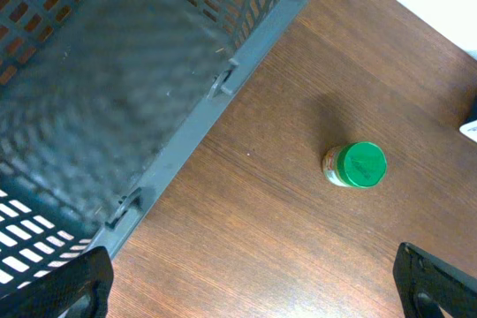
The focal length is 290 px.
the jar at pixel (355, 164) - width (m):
0.060
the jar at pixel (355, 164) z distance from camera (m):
0.406
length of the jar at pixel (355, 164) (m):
0.095
